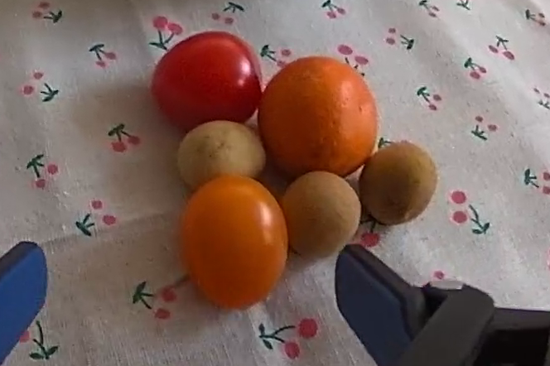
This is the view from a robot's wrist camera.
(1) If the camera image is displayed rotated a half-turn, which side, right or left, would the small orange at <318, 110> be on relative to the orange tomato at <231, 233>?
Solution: left
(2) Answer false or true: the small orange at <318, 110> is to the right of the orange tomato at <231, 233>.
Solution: true
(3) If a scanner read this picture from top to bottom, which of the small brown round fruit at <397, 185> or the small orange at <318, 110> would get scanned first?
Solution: the small orange
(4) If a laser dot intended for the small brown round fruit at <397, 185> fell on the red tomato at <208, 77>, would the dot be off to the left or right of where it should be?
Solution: left
